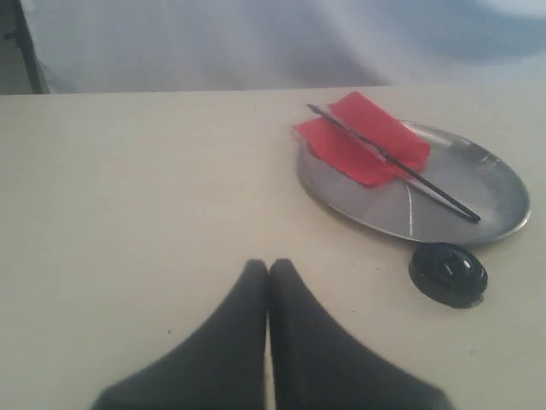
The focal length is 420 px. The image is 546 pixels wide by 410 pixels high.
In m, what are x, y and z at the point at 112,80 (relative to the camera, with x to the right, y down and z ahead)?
(-0.324, -0.214, 0.860)

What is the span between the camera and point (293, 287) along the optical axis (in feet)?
0.314

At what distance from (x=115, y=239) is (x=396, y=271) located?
0.247 m

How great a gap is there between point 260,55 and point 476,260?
0.671 metres

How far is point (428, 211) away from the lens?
44.8 cm

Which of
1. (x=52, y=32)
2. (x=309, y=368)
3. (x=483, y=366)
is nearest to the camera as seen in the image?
(x=309, y=368)

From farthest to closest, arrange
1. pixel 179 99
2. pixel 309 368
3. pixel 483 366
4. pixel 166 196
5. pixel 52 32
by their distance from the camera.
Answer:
pixel 52 32 > pixel 179 99 > pixel 166 196 > pixel 483 366 > pixel 309 368

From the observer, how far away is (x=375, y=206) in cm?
44.3

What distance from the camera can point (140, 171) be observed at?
1.495 feet

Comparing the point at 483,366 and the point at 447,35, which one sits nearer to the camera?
the point at 483,366

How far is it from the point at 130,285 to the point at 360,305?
181 millimetres

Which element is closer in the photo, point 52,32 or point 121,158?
point 121,158

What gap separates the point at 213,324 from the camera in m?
0.080

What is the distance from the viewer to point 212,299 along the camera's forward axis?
324mm

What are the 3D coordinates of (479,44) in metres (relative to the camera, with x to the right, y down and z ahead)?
(0.501, -0.341, 1.026)

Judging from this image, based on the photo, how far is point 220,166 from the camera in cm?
47.5

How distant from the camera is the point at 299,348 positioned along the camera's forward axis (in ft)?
0.227

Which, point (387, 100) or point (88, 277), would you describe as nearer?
point (88, 277)

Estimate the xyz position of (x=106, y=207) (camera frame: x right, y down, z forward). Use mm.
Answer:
(-157, 21, 401)

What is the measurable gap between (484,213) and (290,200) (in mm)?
211

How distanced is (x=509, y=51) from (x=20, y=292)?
1155mm

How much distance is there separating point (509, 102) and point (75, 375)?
771mm

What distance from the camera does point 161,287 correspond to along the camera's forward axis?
33.0cm
